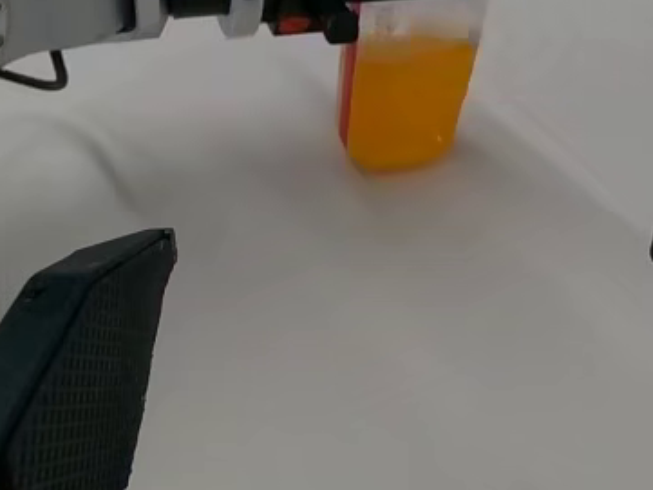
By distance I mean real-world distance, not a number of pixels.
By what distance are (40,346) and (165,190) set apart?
27.7 centimetres

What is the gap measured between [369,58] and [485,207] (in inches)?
3.59

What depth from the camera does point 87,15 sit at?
0.832ft

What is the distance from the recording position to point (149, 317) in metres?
0.093

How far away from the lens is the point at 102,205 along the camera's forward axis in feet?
1.082

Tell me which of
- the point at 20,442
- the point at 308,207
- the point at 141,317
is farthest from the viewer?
the point at 308,207

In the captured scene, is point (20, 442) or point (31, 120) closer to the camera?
point (20, 442)

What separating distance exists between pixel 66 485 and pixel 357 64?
0.890 feet

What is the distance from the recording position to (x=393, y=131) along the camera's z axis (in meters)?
0.349

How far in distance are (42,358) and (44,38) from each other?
21.5cm

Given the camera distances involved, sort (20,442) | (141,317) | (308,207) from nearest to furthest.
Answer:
(20,442) → (141,317) → (308,207)

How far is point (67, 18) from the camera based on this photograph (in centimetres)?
25.0

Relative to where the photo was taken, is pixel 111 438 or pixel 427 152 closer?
pixel 111 438

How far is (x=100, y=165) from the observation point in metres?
0.349

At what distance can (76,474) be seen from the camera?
71 millimetres

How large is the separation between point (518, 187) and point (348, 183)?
86mm

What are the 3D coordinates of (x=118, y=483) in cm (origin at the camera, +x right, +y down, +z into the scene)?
(-2.3, 2.6, 8.2)

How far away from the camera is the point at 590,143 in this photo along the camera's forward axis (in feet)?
1.275

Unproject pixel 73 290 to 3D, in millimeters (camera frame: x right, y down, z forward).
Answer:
(-26, 5, 75)

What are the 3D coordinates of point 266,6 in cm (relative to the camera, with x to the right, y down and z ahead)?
(-2.4, -9.5, 27.7)

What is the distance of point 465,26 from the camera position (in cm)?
31.8

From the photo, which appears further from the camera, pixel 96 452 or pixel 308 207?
pixel 308 207

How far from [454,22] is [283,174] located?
0.358 ft
